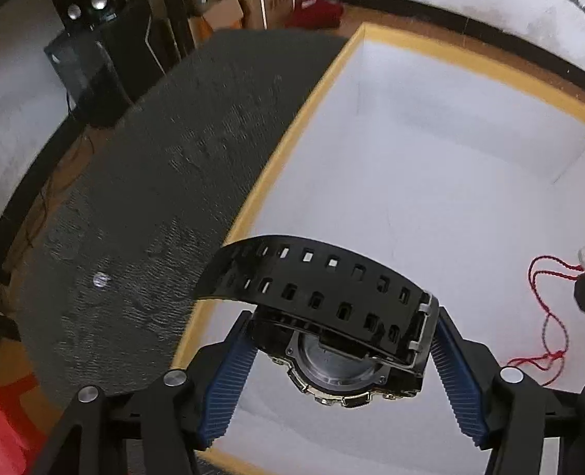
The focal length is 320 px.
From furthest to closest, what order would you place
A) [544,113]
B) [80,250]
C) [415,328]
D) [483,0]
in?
1. [483,0]
2. [80,250]
3. [544,113]
4. [415,328]

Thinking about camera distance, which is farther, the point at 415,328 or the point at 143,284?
the point at 143,284

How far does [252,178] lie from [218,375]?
0.228 m

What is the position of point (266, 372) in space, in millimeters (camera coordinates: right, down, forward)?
(-21, 96, 212)

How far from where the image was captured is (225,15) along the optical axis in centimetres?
85.6

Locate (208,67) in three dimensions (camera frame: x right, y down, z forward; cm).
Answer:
(-12.1, -22.7, 37.6)

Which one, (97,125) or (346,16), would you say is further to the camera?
(346,16)

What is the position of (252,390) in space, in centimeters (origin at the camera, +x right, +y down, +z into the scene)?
(-3.2, 10.9, 20.8)

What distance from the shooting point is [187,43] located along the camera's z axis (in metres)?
0.750

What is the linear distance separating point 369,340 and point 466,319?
0.185 meters

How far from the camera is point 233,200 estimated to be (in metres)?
0.280

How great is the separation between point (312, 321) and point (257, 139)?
0.872 ft

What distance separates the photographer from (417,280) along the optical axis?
0.230 metres

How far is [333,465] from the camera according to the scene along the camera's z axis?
0.565 feet

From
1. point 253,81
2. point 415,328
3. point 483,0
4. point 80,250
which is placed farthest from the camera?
point 483,0

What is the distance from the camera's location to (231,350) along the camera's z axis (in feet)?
0.292

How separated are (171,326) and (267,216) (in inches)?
5.19

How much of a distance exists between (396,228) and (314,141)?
0.324 feet

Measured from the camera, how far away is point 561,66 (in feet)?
3.039

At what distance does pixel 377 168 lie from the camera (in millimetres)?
275

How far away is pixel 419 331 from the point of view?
77 millimetres

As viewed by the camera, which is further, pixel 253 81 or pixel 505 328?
pixel 253 81

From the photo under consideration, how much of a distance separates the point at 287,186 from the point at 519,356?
0.726 feet
